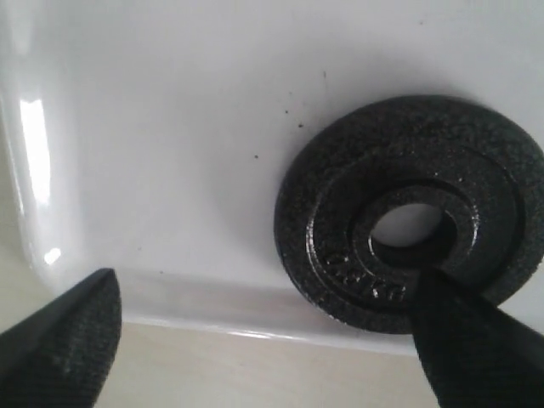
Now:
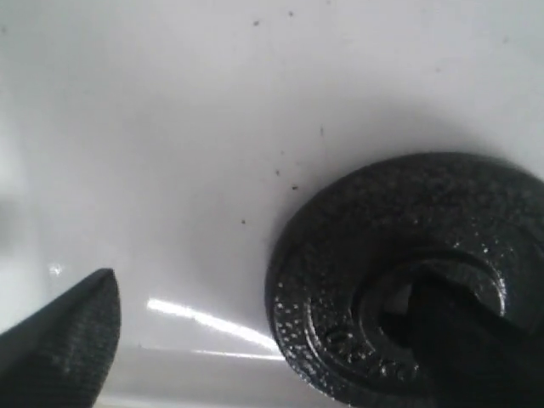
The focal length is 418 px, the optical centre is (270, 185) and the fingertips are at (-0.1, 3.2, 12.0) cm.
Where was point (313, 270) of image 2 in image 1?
[314, 197]
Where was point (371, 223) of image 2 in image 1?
[364, 153]
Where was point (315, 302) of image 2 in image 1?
[316, 228]
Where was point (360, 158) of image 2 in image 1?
[357, 99]
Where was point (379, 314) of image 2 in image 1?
[370, 237]
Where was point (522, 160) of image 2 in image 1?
[487, 99]
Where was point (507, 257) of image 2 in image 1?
[479, 186]
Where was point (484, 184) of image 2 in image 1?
[457, 117]
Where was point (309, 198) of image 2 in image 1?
[313, 136]
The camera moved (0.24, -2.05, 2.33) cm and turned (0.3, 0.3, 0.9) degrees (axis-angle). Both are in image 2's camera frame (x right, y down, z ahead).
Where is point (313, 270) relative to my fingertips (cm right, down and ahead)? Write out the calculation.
In image 1: (314, 197)
Lens distortion: small
Without the rotation = (314, 197) rotated by (-0.3, -0.3, -0.9) degrees = (312, 199)
Disparity in y = 199 - 270 = -71 px
Pixels from centre = 199 - 185 = 14 px
Depth = (focal length · move down - pixels from centre · move ahead) / disparity = (418 · (-2.05) - 14 · 2.33) / (-71) = (-856.9 - 32.62) / (-71) = -889.52 / (-71) = 12.5 cm
Right of the camera = (x - centre x) · depth / focal length = (313 - 270) · 12.5 / 418 = 1.3 cm
Down from the camera = (y - centre y) · depth / focal length = (270 - 185) · 12.5 / 418 = 2.5 cm
From the fingertips = (right, down, depth) - fingertips = (1.3, 2.5, 12.5) - (-0.1, 3.2, 12.0) = (1.4, -0.7, 0.5) cm
Between the fingers? maybe
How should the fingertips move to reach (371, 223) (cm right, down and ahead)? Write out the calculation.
In image 1: (364, 153)
Lens distortion: small
Without the rotation = (364, 153) rotated by (-0.3, -0.3, -0.9) degrees = (361, 154)
Disparity in y = 154 - 223 = -69 px
Pixels from centre = 154 - 185 = -31 px
Depth = (focal length · move down - pixels from centre · move ahead) / disparity = (418 · (-2.05) - (-31) · 2.33) / (-69) = (-856.9 - (-72.23)) / (-69) = -784.67 / (-69) = 11.4 cm
Right of the camera = (x - centre x) · depth / focal length = (371 - 270) · 11.4 / 418 = 2.8 cm
Down from the camera = (y - centre y) · depth / focal length = (223 - 185) · 11.4 / 418 = 1.0 cm
From the fingertips = (right, down, depth) - fingertips = (2.8, 1.0, 11.4) - (-0.1, 3.2, 12.0) = (2.9, -2.2, -0.6) cm
Between the fingers? no
